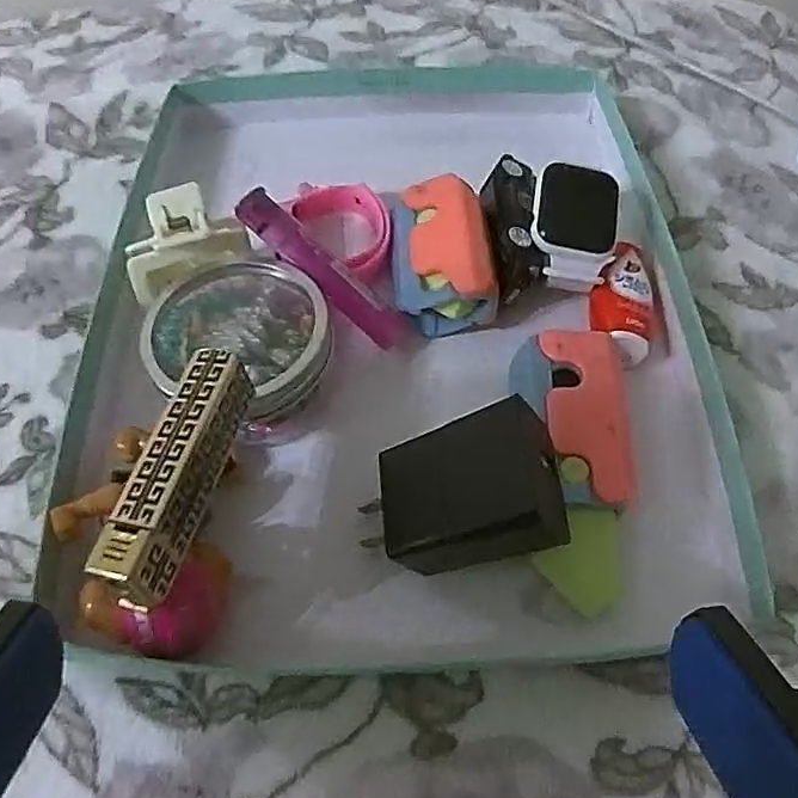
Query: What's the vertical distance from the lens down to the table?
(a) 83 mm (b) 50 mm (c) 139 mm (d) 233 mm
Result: (d) 233 mm
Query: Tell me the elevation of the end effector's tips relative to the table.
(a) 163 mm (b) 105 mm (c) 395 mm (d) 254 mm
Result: (b) 105 mm
